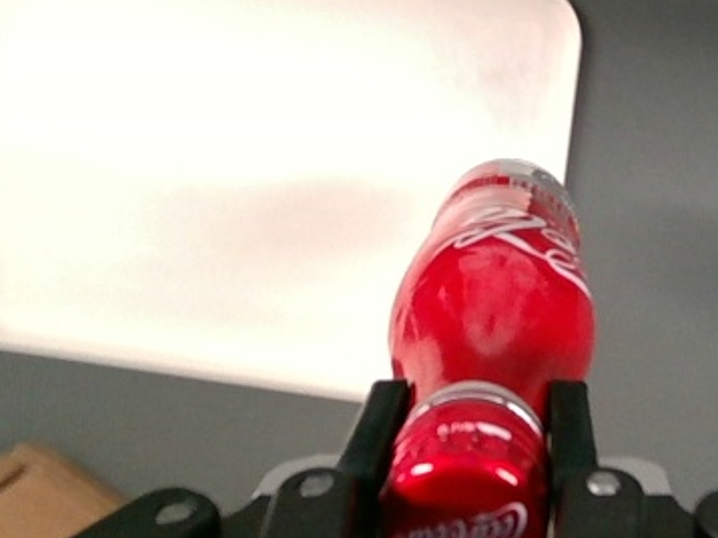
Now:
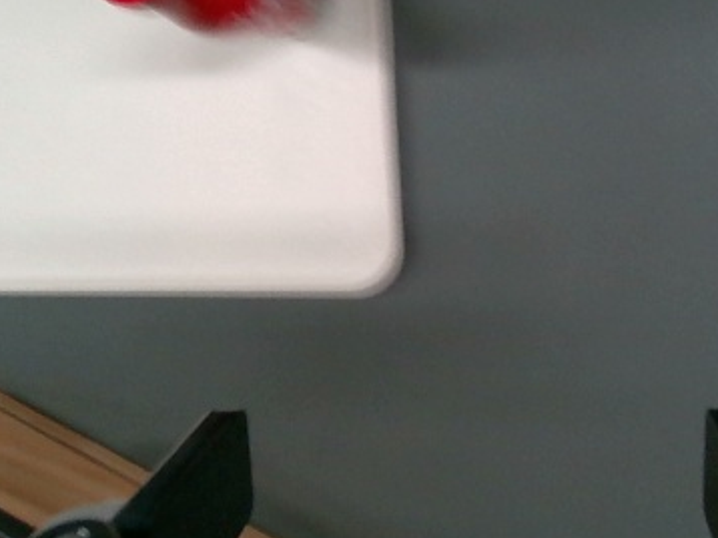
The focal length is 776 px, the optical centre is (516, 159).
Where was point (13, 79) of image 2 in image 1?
[143, 134]
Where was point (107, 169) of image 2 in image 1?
[232, 246]
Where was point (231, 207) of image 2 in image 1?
[364, 307]
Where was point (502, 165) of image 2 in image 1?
[661, 307]
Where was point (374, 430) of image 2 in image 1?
out of view
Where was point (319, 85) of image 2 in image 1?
hidden
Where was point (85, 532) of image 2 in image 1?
on the gripper
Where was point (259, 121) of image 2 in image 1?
[411, 223]
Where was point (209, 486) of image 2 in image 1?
on the gripper
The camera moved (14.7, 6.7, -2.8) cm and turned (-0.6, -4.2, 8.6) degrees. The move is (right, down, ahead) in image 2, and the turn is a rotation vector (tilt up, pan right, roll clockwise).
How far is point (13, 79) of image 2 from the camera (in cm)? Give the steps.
Same point in image 1: (143, 134)
Lens distortion: small
Without the rotation = (143, 134) rotated by (0.6, 4.2, -8.6) degrees = (210, 177)
Parallax in x = 210 - 13 = 197 px
Pixels from centre = 210 - 516 = -306 px
Depth = (focal length * move right - pixels from centre * move ahead) / parallax = (776 * 14.7 - (-306) * (-2.8)) / 197 = (11407.2 - 856.8) / 197 = 10550.4 / 197 = 53.6 cm
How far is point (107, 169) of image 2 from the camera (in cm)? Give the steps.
Same point in image 1: (232, 246)
Lens distortion: small
Without the rotation = (232, 246) rotated by (0.6, 4.2, -8.6) degrees = (310, 272)
Parallax in x = 310 - 107 = 203 px
Pixels from centre = 310 - 516 = -206 px
Depth = (focal length * move right - pixels from centre * move ahead) / parallax = (776 * 14.7 - (-206) * (-2.8)) / 203 = (11407.2 - 576.8) / 203 = 10830.4 / 203 = 53.4 cm
